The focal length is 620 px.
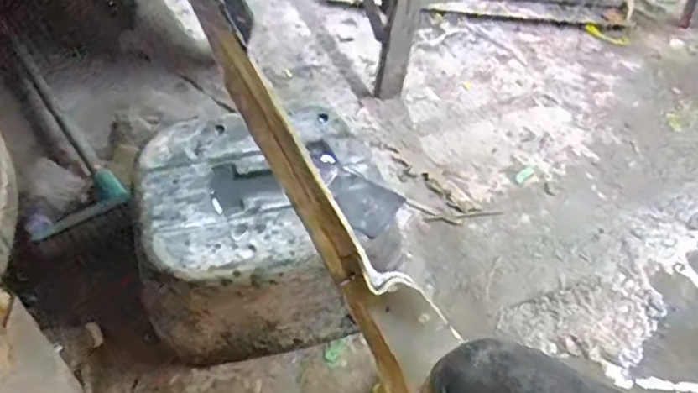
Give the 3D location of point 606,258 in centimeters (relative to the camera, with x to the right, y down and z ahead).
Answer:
(37.3, 8.9, 89.3)

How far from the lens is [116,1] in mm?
970

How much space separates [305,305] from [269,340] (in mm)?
76

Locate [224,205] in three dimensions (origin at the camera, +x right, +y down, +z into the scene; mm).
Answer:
(-142, 10, 701)

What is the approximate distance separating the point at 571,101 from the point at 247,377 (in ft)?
2.375

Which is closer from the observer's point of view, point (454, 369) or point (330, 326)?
point (454, 369)

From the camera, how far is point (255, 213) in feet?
2.249

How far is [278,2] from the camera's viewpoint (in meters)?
1.212

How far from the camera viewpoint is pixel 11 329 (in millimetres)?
548

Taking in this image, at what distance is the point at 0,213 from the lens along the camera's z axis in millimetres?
763

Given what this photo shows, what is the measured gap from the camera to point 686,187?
0.961 m

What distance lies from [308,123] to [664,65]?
0.766 meters

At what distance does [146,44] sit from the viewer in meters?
1.002

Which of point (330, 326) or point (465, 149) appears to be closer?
point (330, 326)

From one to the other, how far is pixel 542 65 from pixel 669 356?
56.2cm

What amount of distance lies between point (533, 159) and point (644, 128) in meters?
0.211

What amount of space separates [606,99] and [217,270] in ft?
2.571

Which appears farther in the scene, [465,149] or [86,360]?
[465,149]

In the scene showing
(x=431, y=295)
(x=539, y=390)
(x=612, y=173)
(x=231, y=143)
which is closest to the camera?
(x=539, y=390)

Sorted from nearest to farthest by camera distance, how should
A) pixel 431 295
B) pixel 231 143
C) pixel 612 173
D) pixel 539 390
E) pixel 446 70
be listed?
pixel 539 390, pixel 231 143, pixel 431 295, pixel 612 173, pixel 446 70

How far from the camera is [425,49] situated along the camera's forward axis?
44.78 inches

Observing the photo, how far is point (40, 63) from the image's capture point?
1031 mm

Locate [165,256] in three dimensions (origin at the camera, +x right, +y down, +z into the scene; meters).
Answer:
(-0.192, 0.063, 0.646)
